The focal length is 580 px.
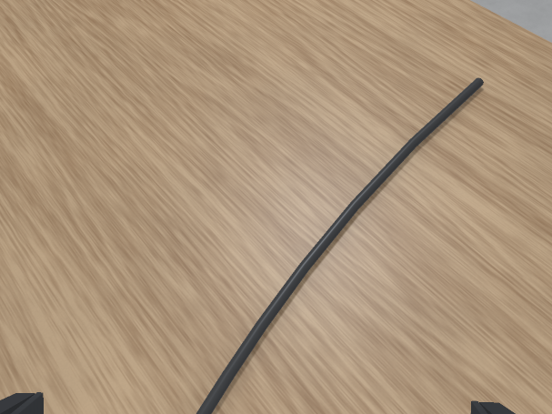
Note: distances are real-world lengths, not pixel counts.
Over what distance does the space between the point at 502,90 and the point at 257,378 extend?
0.183m

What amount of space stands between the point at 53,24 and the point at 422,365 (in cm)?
28.7

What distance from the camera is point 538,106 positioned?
27.4 centimetres

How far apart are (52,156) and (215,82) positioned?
3.53 inches

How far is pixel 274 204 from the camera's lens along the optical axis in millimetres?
254

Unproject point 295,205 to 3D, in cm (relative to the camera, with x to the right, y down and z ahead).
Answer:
(0.8, -0.1, 25.2)

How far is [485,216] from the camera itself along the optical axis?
24.0cm

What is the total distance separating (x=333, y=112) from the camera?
284 millimetres

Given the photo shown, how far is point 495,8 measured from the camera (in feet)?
5.346

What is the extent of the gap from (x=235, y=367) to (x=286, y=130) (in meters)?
0.120

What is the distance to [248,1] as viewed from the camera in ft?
1.135

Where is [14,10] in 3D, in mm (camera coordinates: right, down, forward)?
(-162, -121, 362)

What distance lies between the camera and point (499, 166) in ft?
0.834

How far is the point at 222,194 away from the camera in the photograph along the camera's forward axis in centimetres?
26.0

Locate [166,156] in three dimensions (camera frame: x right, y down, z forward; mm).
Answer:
(-52, -24, 277)

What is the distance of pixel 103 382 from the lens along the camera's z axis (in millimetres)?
212
